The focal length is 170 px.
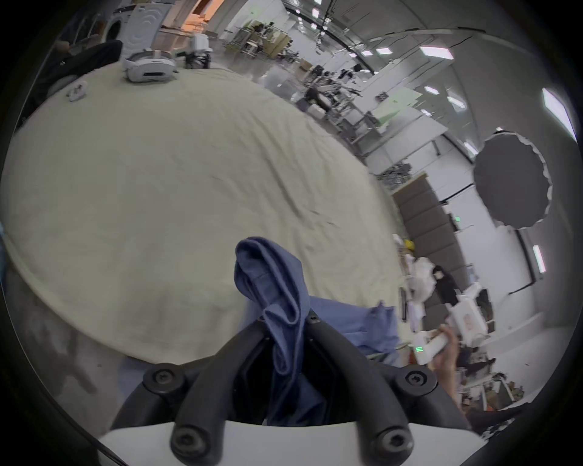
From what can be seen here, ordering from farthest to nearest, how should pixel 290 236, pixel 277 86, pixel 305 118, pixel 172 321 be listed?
pixel 277 86
pixel 305 118
pixel 290 236
pixel 172 321

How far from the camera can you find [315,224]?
0.435 m

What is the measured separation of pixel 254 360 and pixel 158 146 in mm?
377

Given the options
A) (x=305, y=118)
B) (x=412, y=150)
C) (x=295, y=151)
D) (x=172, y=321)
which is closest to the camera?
(x=172, y=321)

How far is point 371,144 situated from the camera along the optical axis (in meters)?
3.311

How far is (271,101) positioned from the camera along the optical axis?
67.2cm

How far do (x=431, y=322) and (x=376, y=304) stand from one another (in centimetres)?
67.2

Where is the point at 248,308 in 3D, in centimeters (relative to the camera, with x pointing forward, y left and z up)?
(23.9, 6.5, -11.3)

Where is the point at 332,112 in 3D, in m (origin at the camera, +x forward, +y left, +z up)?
(3.551, -1.013, 3.045)

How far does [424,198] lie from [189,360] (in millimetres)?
1498

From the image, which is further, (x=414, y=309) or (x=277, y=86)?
(x=277, y=86)

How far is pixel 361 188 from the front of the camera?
2.733 ft

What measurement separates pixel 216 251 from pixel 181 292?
0.082 m

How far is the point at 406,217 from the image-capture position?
113.3cm

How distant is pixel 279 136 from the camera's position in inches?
20.98

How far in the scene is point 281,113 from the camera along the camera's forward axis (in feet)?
2.151

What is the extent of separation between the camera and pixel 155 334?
14.1 centimetres

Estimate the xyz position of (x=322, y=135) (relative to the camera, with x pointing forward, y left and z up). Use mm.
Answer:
(841, -165, 537)

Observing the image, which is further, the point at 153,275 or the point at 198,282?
the point at 198,282

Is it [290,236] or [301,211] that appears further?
[301,211]

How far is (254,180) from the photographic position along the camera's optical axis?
364 millimetres

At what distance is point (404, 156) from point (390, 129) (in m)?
1.152

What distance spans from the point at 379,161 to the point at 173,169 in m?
3.438
